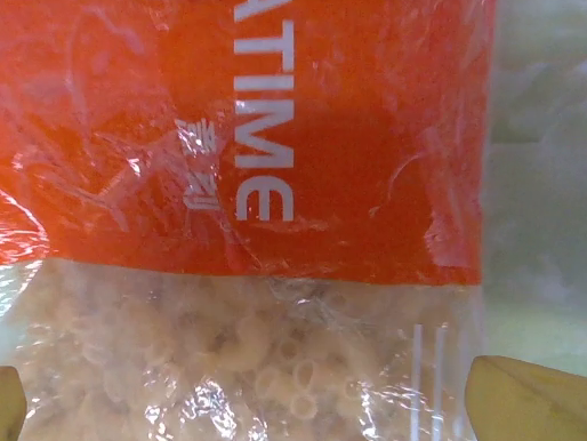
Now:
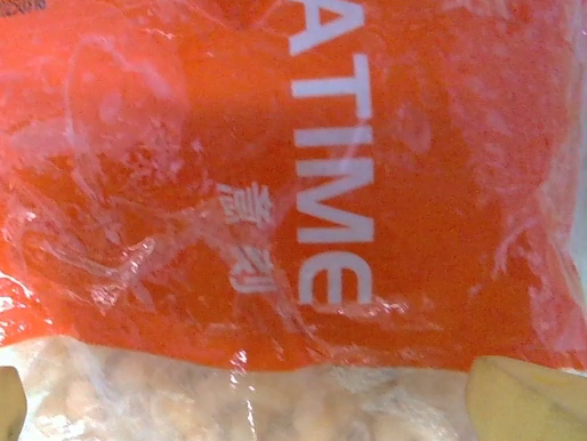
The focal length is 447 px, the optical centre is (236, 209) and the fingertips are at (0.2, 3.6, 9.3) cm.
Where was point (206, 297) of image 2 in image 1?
[165, 215]
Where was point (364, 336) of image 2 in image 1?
[288, 248]
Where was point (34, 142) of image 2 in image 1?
[42, 90]
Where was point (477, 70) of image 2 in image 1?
[380, 36]
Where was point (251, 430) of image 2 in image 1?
[202, 338]
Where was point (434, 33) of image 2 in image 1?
[347, 7]
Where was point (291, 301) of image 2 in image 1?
[231, 217]
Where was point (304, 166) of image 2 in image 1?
[241, 105]
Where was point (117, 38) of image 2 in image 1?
[108, 9]
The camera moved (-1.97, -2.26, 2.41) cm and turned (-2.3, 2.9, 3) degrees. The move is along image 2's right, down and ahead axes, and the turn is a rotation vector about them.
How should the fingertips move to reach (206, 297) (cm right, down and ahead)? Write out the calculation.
In image 1: (165, 215)
Lens distortion: small
With the camera's turn undone = (165, 215) rotated by (2.3, -2.9, -3) degrees = (142, 201)
Disparity in y = 201 - 297 = -96 px
Pixels from centre = 201 - 209 = -8 px
Depth = (focal length * move down - pixels from centre * move ahead) / disparity = (447 * (-2.26) - (-8) * 2.41) / (-96) = (-1010.22 - (-19.28)) / (-96) = -990.94 / (-96) = 10.3 cm
Right of the camera = (x - centre x) * depth / focal length = (206 - 236) * 10.3 / 447 = -0.7 cm
Down from the camera = (y - centre y) * depth / focal length = (297 - 209) * 10.3 / 447 = 2.0 cm
From the fingertips = (right, down, depth) - fingertips = (-0.7, 2.0, 10.3) - (0.2, 3.6, 9.3) = (-0.9, -1.6, 1.0) cm
Would the fingertips close on that exact spot? no
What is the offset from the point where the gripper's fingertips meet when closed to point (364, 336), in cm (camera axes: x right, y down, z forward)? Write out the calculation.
In image 1: (288, 248)
Lens distortion: small
With the camera's turn undone = (288, 248) rotated by (2.3, -2.9, -3) degrees = (267, 228)
Disparity in y = 228 - 336 = -108 px
Pixels from centre = 228 - 209 = 19 px
Depth = (focal length * move down - pixels from centre * move ahead) / disparity = (447 * (-2.26) - 19 * 2.41) / (-108) = (-1010.22 - 45.79) / (-108) = -1056.01 / (-108) = 9.8 cm
Right of the camera = (x - centre x) * depth / focal length = (364 - 236) * 9.8 / 447 = 2.8 cm
Down from the camera = (y - centre y) * depth / focal length = (336 - 209) * 9.8 / 447 = 2.8 cm
From the fingertips = (right, down, depth) - fingertips = (2.8, 2.8, 9.8) - (0.2, 3.6, 9.3) = (2.6, -0.8, 0.5) cm
Would the fingertips close on that exact spot? maybe
